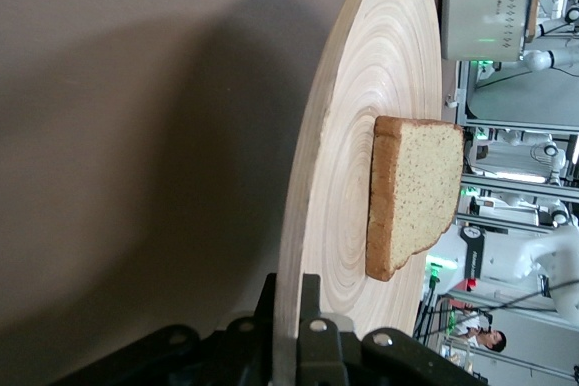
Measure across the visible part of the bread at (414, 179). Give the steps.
Physical size ~ 10.5 cm
Opposite edges: (408, 258), (420, 120)
Apparent size = sqrt((420 - 408)**2 + (258 - 120)**2) = 139 px
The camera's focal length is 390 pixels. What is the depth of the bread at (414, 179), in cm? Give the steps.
Distance from the camera = focal length * physical size / apparent size = 390 * 10.5 / 139 = 29.5 cm
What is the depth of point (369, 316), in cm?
27.6
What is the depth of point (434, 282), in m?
0.929
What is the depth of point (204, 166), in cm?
19.7
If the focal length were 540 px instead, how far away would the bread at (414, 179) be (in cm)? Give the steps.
Distance from the camera = focal length * physical size / apparent size = 540 * 10.5 / 139 = 40.8 cm
